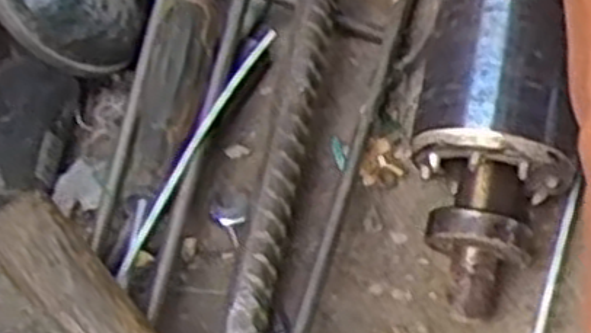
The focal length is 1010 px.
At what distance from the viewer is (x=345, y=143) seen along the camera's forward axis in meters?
0.506

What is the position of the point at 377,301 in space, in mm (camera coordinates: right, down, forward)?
(38, 62, 461)

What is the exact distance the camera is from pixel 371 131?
499mm

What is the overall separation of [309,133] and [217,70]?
55mm

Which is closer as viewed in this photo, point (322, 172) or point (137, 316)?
point (137, 316)

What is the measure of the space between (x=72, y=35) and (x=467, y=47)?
0.195m

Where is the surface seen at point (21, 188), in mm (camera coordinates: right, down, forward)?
(-125, 10, 470)

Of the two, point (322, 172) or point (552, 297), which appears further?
point (322, 172)

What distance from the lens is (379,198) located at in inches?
19.22

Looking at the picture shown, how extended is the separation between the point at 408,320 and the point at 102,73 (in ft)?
0.667

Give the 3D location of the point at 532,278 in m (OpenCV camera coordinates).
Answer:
(0.108, 0.051, 0.453)

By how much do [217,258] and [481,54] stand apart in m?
0.161

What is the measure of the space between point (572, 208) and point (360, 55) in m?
0.143

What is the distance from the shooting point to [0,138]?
47.8cm

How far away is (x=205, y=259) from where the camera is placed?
1.592ft

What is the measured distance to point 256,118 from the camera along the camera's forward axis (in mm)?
517

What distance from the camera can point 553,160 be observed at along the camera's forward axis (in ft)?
1.373

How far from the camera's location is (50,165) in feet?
1.603

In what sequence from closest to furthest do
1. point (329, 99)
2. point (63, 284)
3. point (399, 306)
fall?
point (63, 284)
point (399, 306)
point (329, 99)

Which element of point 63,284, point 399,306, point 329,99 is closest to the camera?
point 63,284

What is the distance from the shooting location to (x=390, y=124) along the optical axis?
50.5cm

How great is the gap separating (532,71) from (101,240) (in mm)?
214

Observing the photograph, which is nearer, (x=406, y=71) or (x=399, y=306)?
(x=399, y=306)
